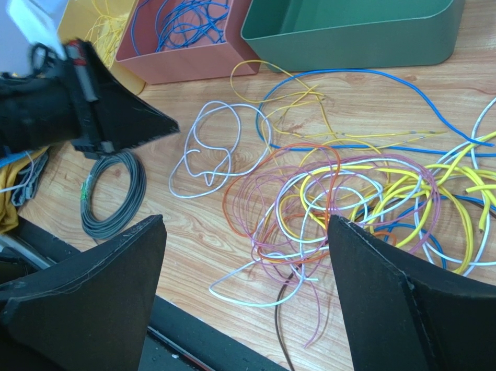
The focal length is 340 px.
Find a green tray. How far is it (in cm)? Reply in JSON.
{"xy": [305, 34], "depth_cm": 28.8}
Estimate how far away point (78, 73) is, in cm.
26.5
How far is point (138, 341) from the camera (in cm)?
11.5
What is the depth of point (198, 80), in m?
0.436
